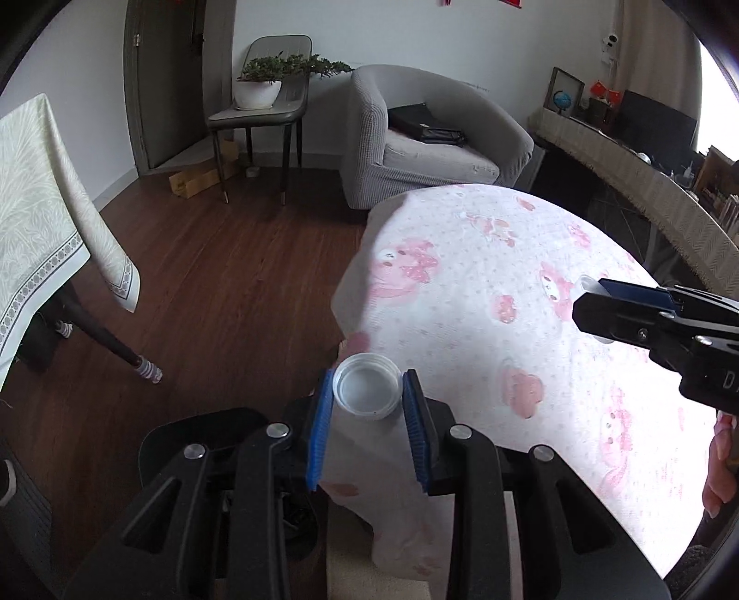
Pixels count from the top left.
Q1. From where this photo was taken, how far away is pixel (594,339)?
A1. About 168 millimeters.

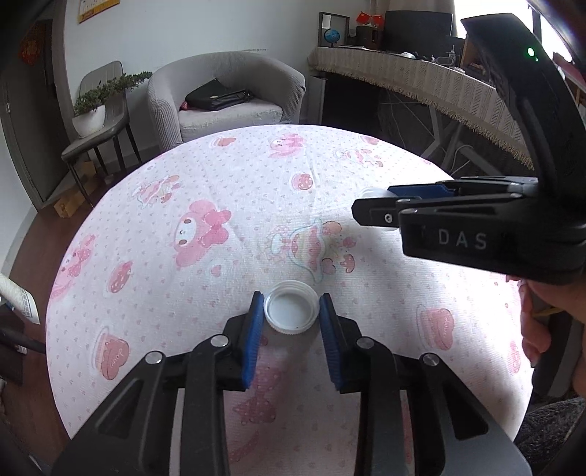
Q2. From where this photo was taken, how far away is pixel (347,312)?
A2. About 126 millimeters.

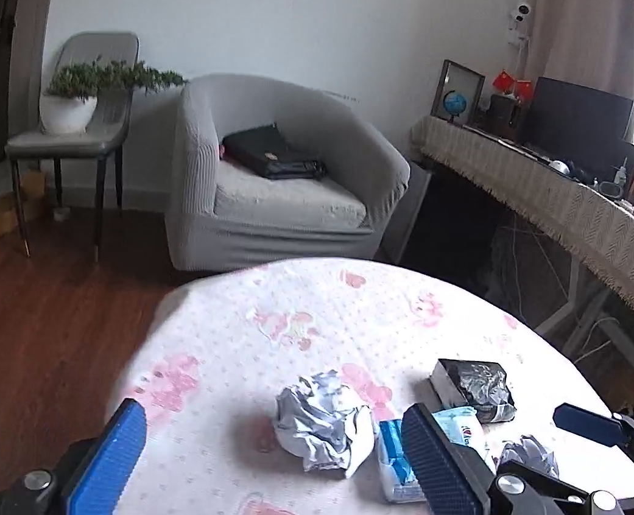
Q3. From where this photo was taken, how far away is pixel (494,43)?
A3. About 1504 millimeters.

